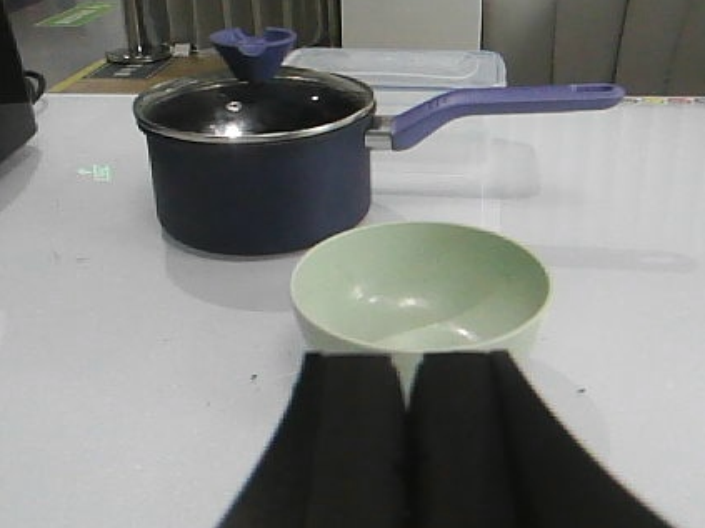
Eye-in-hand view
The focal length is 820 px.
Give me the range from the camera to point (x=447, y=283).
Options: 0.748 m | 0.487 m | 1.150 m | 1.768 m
0.487 m
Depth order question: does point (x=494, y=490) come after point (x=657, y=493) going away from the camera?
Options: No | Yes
No
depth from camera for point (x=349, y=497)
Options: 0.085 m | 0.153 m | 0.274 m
0.085 m
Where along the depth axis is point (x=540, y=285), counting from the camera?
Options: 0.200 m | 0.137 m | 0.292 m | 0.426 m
0.426 m
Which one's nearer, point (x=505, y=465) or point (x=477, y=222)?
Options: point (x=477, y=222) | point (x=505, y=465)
point (x=505, y=465)
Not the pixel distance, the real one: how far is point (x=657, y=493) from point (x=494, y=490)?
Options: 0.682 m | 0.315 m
0.315 m
